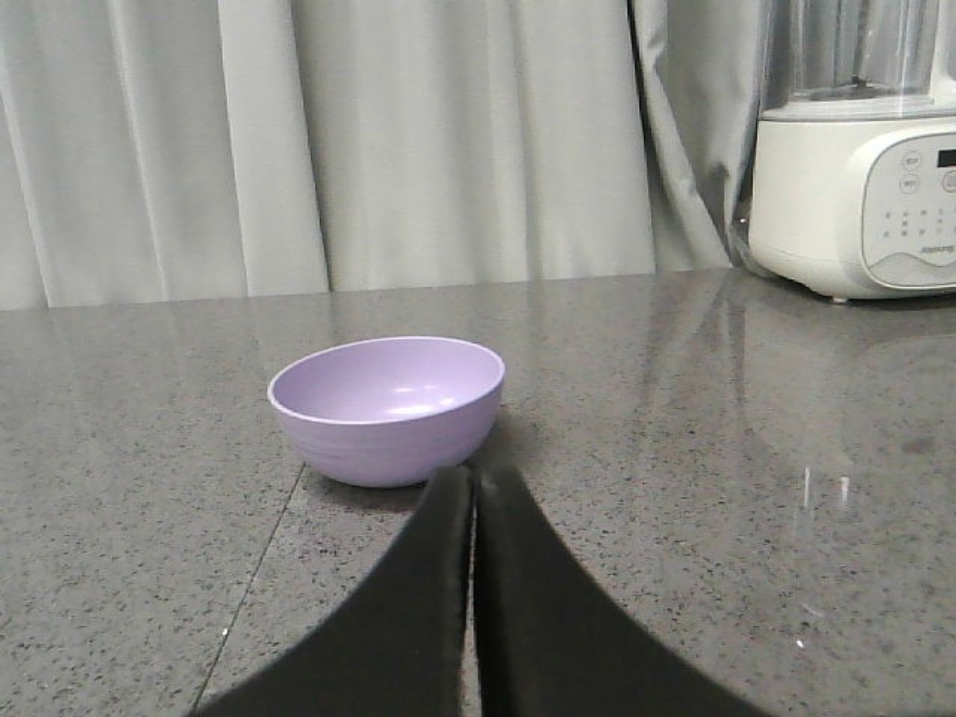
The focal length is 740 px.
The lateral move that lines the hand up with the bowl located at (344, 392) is 8.0 centimeters to the left.
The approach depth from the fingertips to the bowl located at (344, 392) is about 32.5 centimeters.
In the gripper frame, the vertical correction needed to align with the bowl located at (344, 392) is 13.2 centimeters down.
